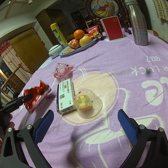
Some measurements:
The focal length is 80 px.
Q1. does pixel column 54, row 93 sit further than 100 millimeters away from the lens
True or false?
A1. True

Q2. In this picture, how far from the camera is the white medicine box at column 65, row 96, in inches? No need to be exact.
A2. 7 inches

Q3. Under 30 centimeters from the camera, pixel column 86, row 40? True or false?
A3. False

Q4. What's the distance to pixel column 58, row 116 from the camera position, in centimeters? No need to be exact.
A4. 16 centimeters

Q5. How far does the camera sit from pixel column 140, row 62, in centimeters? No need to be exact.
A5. 17 centimeters

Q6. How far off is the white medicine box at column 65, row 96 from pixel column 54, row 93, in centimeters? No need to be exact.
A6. 8 centimeters

